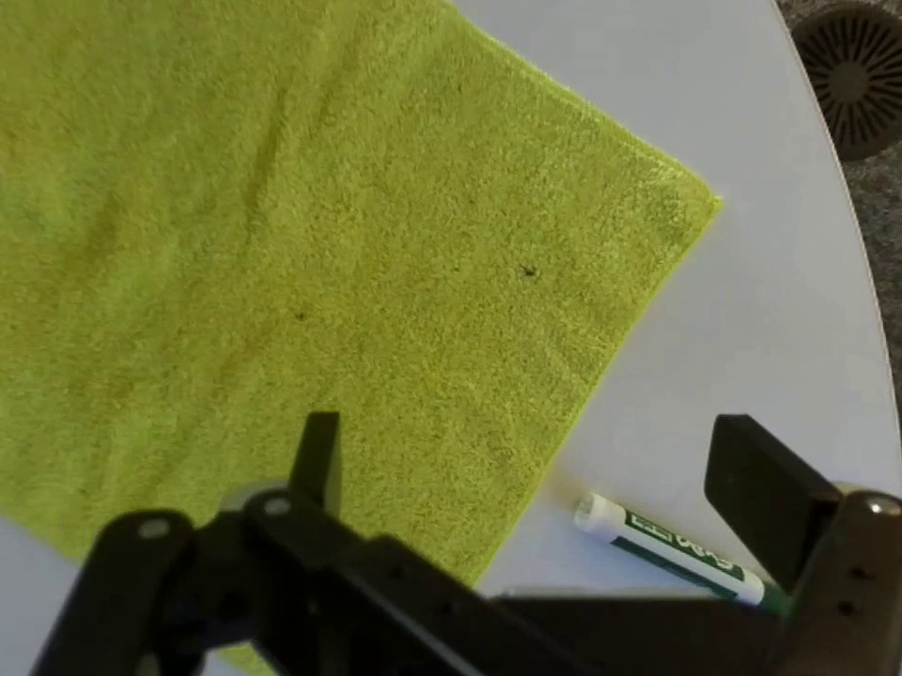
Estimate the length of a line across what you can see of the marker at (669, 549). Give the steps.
Physical size ≈ 9.5 cm
Edges: (576, 506), (766, 594)
Size in pixels = √((766 − 576)² + (594 − 506)²) = 209 px
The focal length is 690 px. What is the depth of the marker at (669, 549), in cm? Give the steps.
Depth = focal length × physical size / size in pixels = 690 × 9.5 / 209 = 31.4 cm
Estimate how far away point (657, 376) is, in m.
0.317
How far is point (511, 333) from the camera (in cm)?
31.9
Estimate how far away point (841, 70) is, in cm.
104.9
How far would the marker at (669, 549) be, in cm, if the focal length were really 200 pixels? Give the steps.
Depth = focal length × physical size / size in pixels = 200 × 9.5 / 209 = 9.1 cm
